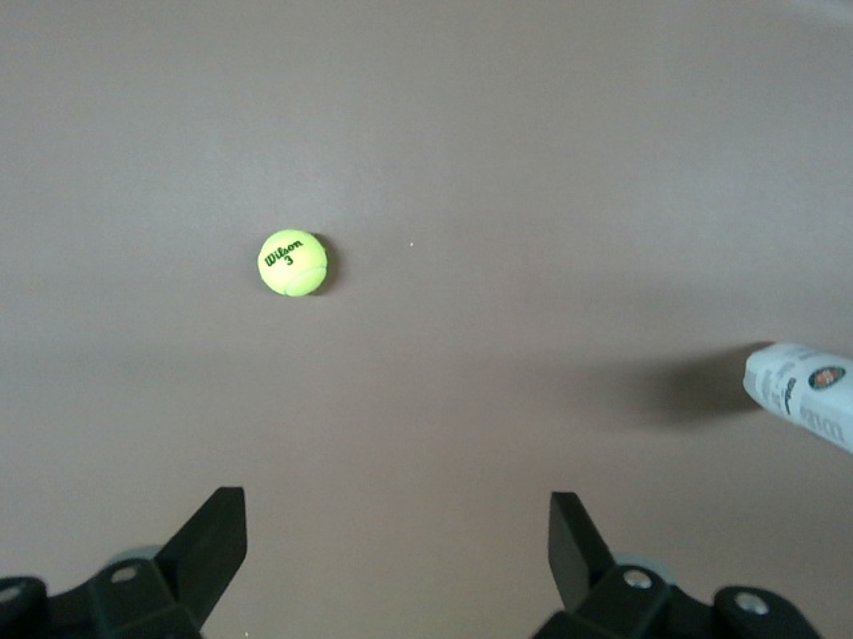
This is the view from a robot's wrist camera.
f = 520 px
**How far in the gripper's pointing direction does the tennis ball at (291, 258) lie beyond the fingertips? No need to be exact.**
35 centimeters

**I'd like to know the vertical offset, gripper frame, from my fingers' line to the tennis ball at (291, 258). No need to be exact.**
up by 10 centimeters

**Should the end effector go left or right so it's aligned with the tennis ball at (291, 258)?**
left

